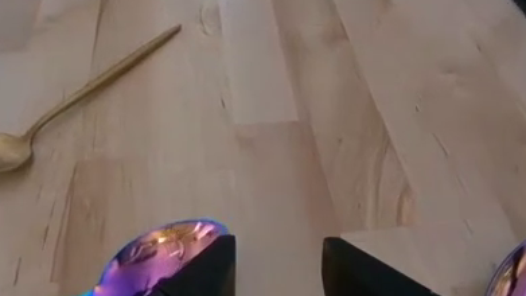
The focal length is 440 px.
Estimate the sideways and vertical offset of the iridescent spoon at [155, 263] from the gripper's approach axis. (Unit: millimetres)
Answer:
49 millimetres left and 37 millimetres down
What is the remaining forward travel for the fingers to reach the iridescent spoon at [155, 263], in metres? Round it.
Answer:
~0.06 metres
